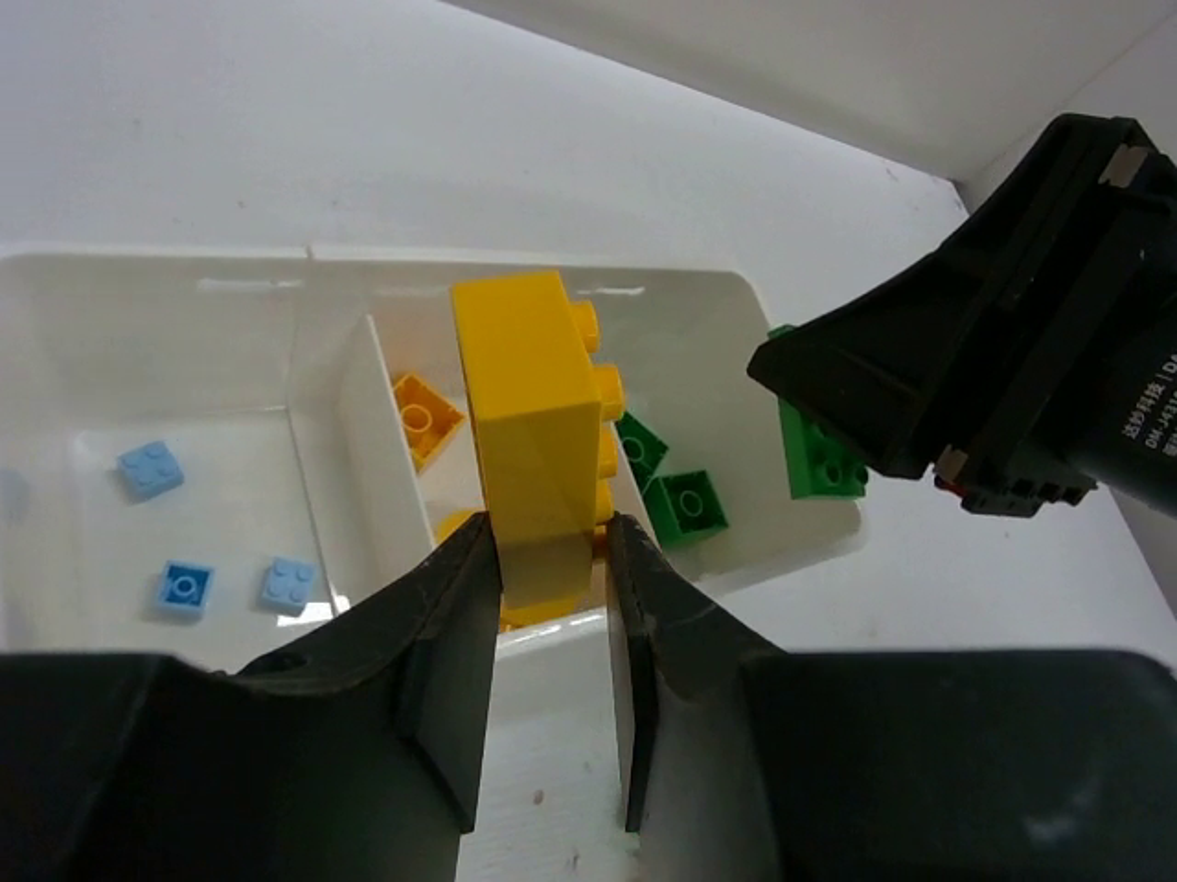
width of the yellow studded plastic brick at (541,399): 2 centimeters.
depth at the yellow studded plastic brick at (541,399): 10 centimeters.
